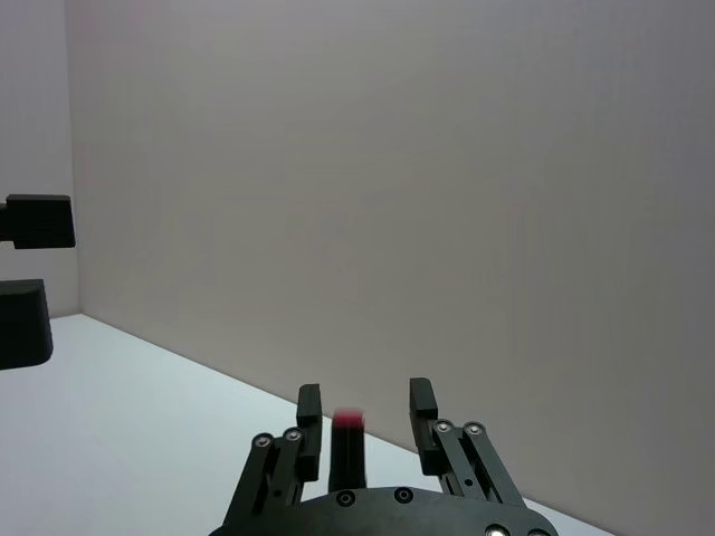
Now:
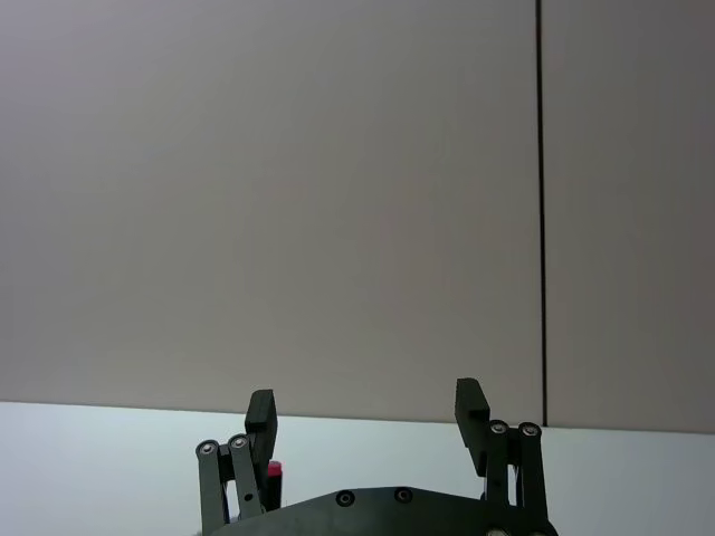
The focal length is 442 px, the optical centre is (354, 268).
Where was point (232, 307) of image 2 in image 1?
[385, 302]
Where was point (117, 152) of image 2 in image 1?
[320, 109]
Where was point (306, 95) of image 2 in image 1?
[559, 70]
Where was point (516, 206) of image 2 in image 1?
out of view
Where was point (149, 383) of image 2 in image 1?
[267, 360]
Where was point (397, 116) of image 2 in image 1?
[681, 109]
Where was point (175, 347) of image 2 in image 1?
[307, 330]
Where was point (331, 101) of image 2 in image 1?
[590, 80]
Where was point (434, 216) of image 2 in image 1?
[695, 249]
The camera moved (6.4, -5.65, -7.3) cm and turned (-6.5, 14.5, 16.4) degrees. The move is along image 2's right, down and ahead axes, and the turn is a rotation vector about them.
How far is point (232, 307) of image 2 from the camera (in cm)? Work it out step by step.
Same point in image 1: (385, 302)
Lens distortion: small
With the camera's turn undone = (385, 302) rotated by (6.5, -14.5, -16.4) degrees = (275, 258)
Parallax in y = 258 - 307 = -49 px
Pixels from centre = 258 - 268 = -10 px
Depth = (focal length · move down - pixels from centre · move ahead) / parallax = (442 · (-5.65) - (-10) · (-7.3)) / (-49) = (-2497.3 - 73) / (-49) = -2570.3 / (-49) = 52.5 cm
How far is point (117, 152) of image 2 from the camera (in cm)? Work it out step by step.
Same point in image 1: (320, 109)
Lens distortion: small
With the camera's turn undone = (320, 109) rotated by (6.5, -14.5, -16.4) degrees = (141, 72)
Parallax in y = 72 - 152 = -80 px
Pixels from centre = 72 - 268 = -196 px
Depth = (focal length · move down - pixels from centre · move ahead) / parallax = (442 · (-5.65) - (-196) · (-7.3)) / (-80) = (-2497.3 - 1430.8) / (-80) = -3928.1 / (-80) = 49.1 cm
